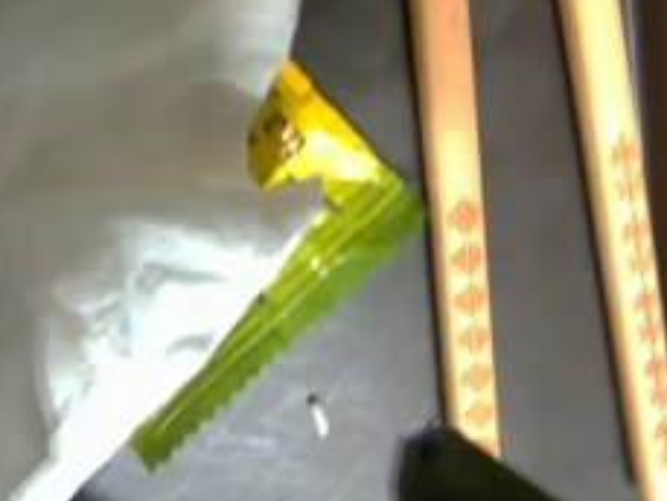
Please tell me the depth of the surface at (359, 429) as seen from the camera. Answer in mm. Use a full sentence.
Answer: Measured from the camera, the surface at (359, 429) is 166 mm away.
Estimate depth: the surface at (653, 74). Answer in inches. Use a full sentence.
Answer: Looking through the camera, the surface at (653, 74) is about 5.8 in away.
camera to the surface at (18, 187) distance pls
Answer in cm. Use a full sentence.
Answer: The camera is separated from the surface at (18, 187) by 8.1 cm.
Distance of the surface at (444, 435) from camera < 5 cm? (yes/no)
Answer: No
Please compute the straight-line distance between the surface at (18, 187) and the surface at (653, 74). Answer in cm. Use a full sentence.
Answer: The surface at (18, 187) and the surface at (653, 74) are 10.1 cm apart.
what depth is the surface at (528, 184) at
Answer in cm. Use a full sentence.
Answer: The range from the camera to the surface at (528, 184) is 15.0 cm.
